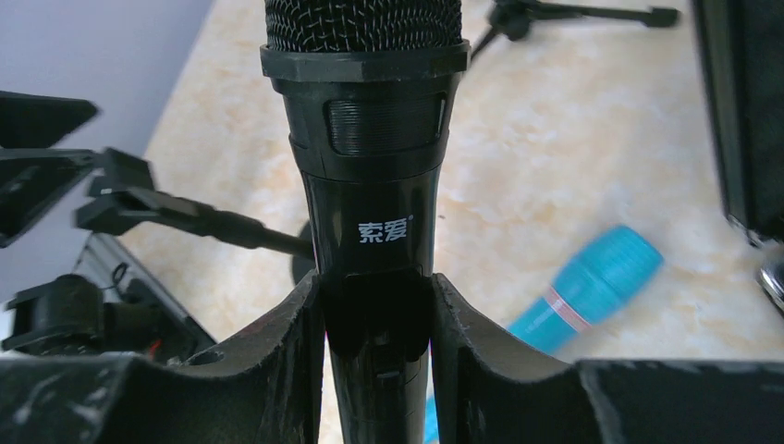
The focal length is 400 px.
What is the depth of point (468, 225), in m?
0.350
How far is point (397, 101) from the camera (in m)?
0.085
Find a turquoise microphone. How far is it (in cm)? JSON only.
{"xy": [593, 277], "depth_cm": 25.5}
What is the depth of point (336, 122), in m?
0.087
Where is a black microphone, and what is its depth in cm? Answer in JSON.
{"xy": [375, 185], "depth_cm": 9.5}
